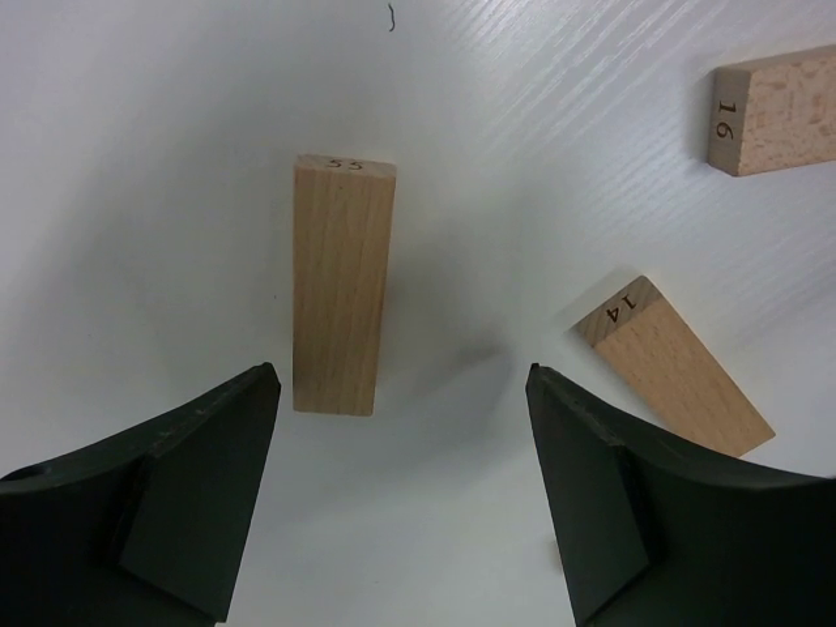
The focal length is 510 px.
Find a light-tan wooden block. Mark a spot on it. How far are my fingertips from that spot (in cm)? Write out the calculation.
Where the fingertips would meet: pixel (399, 378), depth ~ 14.9 cm
Light-tan wooden block: pixel (636, 332), depth ~ 14.6 cm
Forward = object depth - fingertip depth = 14.6 - 14.9 = -0.3 cm
Right of the fingertips ~ 6.8 cm
Down from the fingertips ~ -1.3 cm
Total distance = sqrt(forward**2 + right**2 + down**2) = sqrt((-0.3)**2 + 6.8**2 + (-1.3)**2) = 6.9 cm
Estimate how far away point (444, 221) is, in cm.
14.2
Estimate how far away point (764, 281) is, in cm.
15.5
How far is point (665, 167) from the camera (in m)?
0.136
